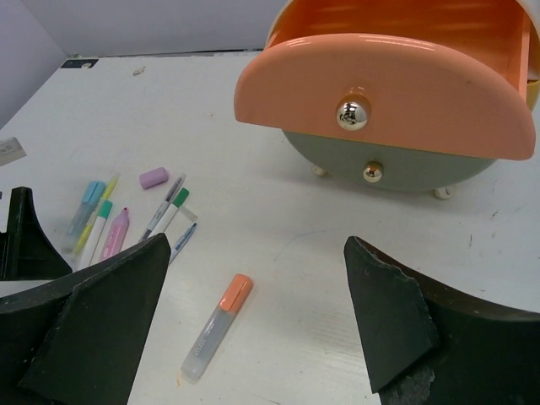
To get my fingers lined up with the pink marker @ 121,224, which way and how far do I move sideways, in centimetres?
My estimate is 21.0 cm to the left.
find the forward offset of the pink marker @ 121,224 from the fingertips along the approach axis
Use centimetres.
19.8 cm.
